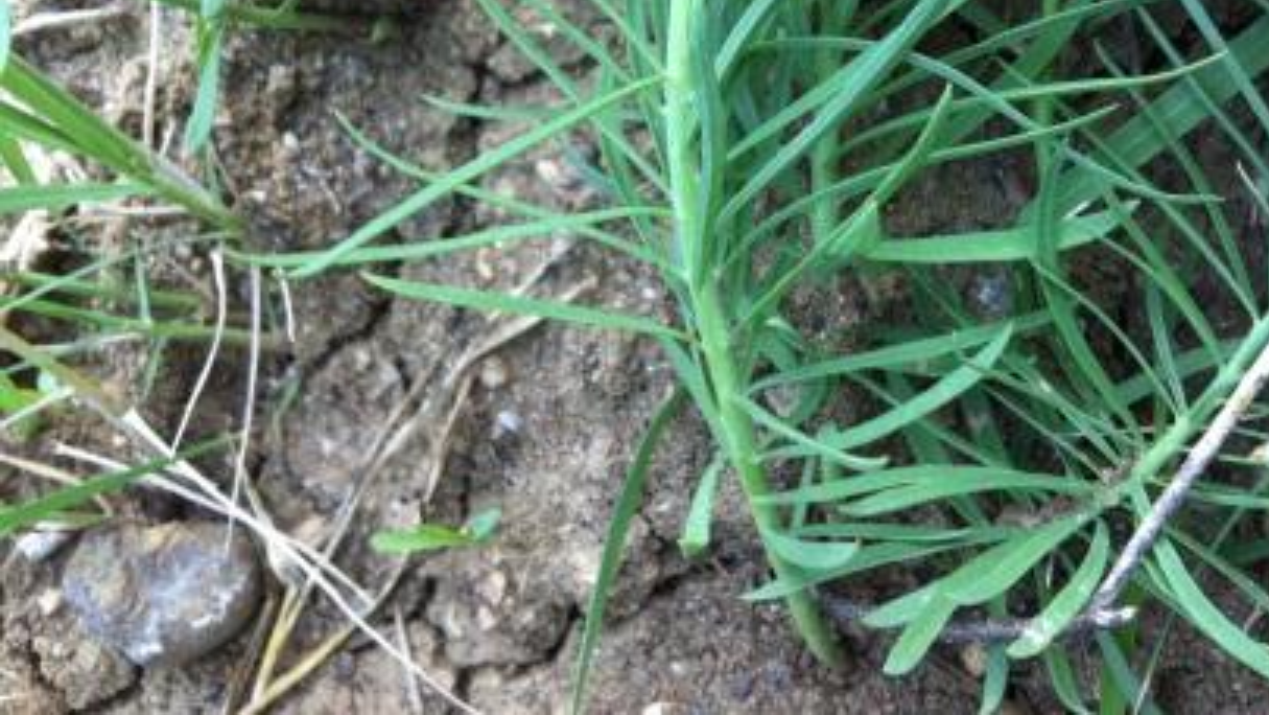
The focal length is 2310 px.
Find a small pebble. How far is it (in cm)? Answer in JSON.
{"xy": [164, 591], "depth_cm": 25.2}
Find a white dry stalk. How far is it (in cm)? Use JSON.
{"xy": [252, 374], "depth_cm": 25.7}
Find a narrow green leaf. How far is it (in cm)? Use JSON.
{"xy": [1066, 600], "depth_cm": 21.1}
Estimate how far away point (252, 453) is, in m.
0.259
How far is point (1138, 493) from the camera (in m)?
0.218
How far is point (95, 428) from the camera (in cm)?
26.0
